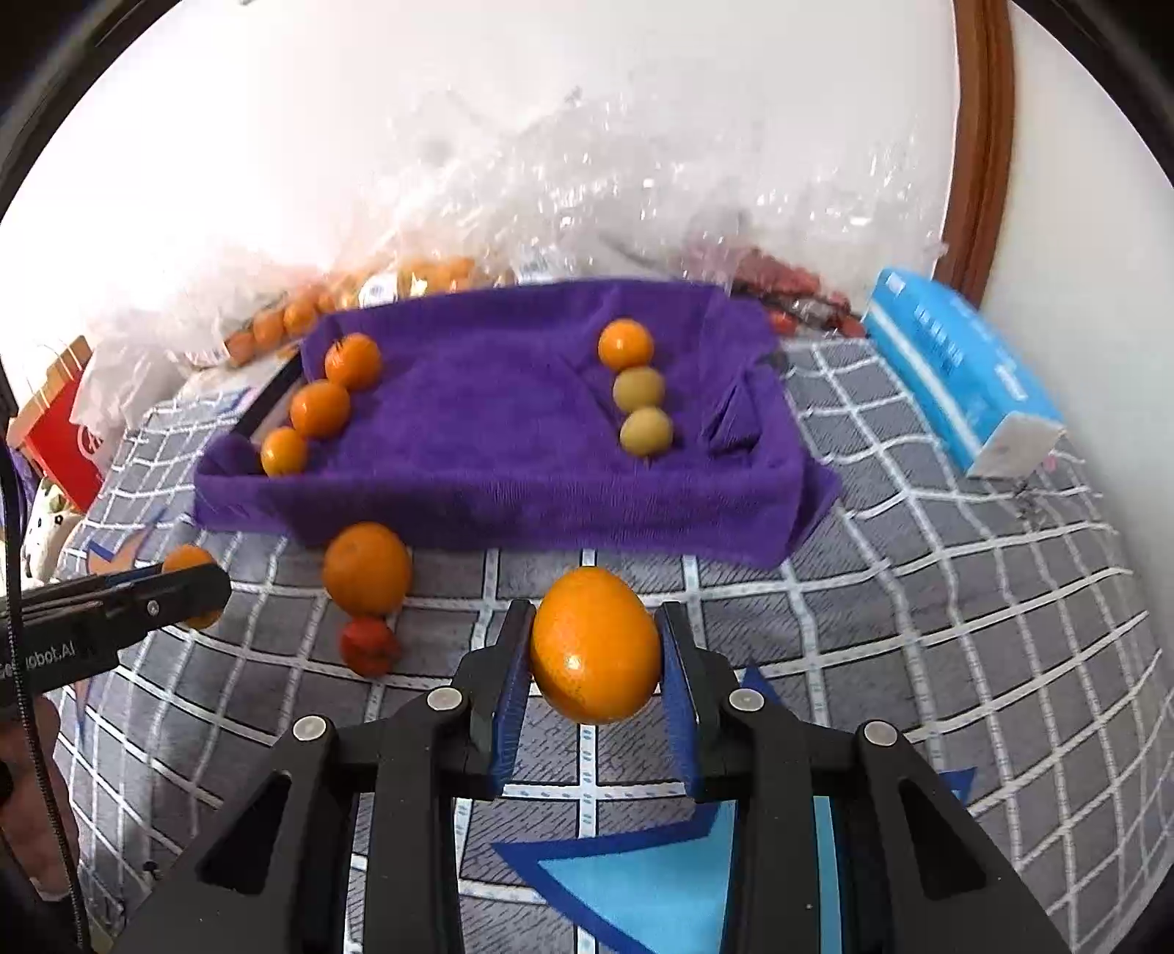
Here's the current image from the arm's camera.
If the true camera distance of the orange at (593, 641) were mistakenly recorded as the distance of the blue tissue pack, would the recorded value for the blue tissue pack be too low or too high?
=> too low
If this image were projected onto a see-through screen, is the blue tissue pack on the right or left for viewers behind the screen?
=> left
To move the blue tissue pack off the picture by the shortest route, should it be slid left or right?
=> right
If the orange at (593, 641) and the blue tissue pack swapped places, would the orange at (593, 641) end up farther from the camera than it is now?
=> yes
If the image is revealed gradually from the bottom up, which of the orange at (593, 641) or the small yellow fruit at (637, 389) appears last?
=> the small yellow fruit
